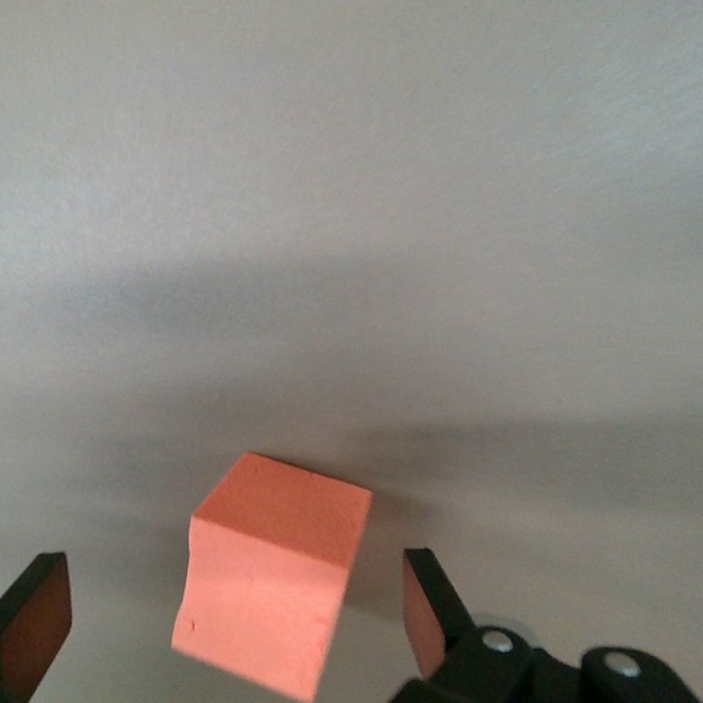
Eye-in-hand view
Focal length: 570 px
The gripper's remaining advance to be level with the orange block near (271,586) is 3.4 cm.
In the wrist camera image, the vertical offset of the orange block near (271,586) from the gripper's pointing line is 2.7 cm down.
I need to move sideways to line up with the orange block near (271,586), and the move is 1.0 cm to the right.
